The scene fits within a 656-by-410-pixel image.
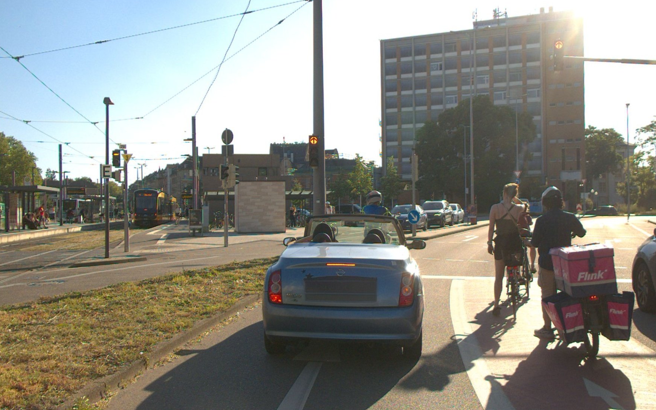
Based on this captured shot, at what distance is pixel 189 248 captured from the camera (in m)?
23.2

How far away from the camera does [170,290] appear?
384 inches

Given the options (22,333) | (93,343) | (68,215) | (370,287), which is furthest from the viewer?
(68,215)

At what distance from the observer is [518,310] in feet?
27.8

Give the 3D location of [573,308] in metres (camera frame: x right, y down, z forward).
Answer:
(2.49, 0.99, 6.06)

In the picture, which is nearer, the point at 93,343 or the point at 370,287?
the point at 370,287

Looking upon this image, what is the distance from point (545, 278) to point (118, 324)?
5074mm

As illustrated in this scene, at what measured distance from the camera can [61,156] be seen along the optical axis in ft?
183

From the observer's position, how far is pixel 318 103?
53.9 ft

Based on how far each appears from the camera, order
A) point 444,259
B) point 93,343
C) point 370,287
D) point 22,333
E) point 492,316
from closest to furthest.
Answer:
point 370,287 → point 93,343 → point 22,333 → point 492,316 → point 444,259

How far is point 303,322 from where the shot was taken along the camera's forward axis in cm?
582

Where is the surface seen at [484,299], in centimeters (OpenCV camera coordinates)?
(259, 149, 997)

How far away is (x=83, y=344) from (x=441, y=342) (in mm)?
3885

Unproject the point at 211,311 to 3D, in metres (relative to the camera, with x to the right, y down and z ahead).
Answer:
(-1.54, 1.33, 7.97)

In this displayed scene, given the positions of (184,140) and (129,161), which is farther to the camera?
(184,140)

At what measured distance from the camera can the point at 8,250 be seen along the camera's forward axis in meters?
25.3

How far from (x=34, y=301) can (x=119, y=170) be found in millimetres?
9635

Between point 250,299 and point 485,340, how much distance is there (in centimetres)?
372

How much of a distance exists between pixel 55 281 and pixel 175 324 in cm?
743

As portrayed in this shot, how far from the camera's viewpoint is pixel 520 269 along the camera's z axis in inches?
349

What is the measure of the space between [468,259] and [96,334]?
1224cm

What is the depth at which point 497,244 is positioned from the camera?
336 inches

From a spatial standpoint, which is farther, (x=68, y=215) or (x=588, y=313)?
(x=68, y=215)
